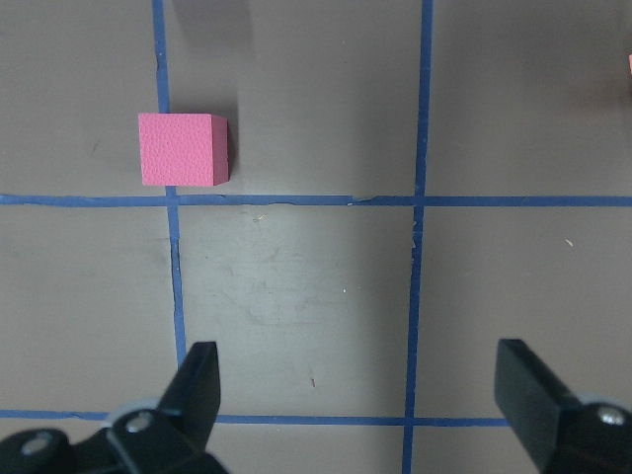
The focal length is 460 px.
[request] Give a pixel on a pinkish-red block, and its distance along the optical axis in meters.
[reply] [184, 149], 0.379 m
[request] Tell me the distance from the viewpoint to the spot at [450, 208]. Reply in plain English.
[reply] Roughly 0.445 m from the viewpoint.
